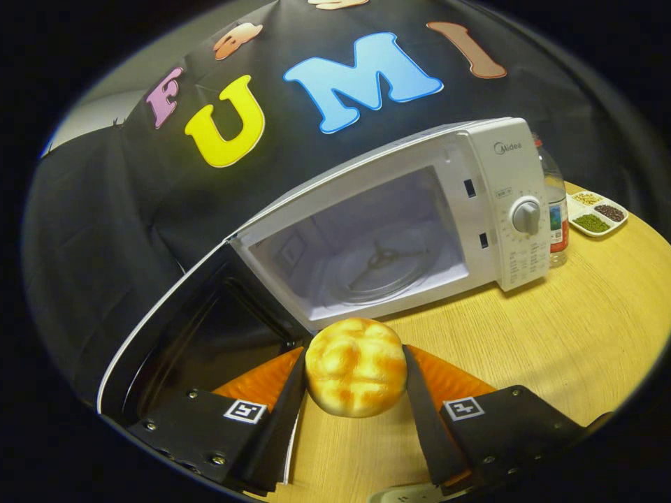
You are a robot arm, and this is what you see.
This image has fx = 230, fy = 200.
Say whether the spot at (361, 134) sits closer to the lens than the spot at (495, 254) does.
1. No
2. Yes
1
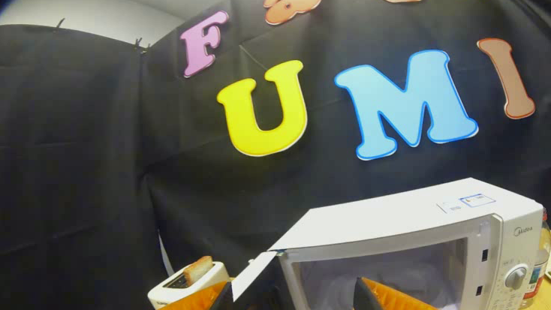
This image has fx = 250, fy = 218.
Say whether the spot at (115, 167) sits closer to the lens than the spot at (407, 218) does.
1. Yes
2. No
2
